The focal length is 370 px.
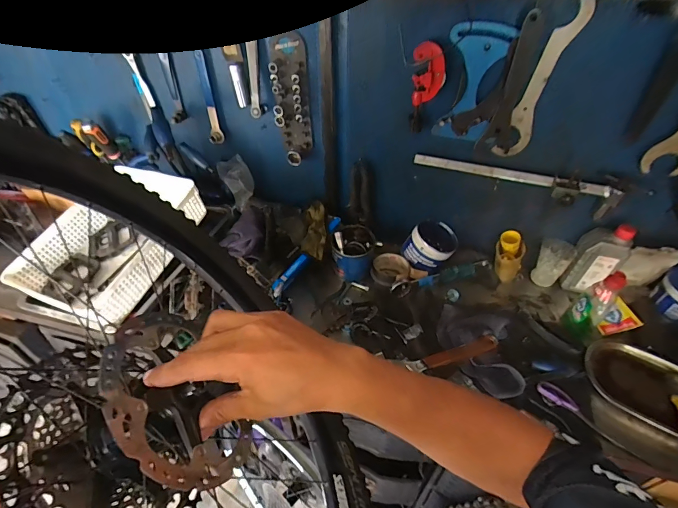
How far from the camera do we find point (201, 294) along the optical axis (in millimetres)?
785

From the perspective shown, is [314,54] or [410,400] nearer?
[410,400]

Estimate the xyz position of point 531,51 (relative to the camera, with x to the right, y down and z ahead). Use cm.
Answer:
(30.7, -32.3, 59.4)

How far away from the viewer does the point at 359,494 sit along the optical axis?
0.519 m

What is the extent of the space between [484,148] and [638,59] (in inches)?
10.39

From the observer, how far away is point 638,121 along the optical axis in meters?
0.632

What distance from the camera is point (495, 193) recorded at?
2.564 feet

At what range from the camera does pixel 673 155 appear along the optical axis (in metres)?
0.643

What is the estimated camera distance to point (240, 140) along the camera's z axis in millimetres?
873

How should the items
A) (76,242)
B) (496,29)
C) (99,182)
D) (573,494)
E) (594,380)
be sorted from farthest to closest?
(76,242) → (594,380) → (496,29) → (99,182) → (573,494)

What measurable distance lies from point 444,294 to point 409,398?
0.540m

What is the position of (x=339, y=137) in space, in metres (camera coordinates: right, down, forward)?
(0.002, -0.251, 0.802)

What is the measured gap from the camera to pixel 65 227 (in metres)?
0.796

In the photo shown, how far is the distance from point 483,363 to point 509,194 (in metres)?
0.349

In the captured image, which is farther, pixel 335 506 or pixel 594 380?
pixel 594 380

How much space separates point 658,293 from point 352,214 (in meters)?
0.688

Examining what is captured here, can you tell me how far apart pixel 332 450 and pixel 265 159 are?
0.647 meters

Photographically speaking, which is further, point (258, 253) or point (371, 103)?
point (258, 253)

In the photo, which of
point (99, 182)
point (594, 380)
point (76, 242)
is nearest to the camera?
point (99, 182)

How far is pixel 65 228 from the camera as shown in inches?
31.30

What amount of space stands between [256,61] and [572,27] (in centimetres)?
53.4

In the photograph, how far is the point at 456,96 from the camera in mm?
669

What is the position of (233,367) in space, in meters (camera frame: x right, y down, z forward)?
(-0.081, 0.088, 0.287)
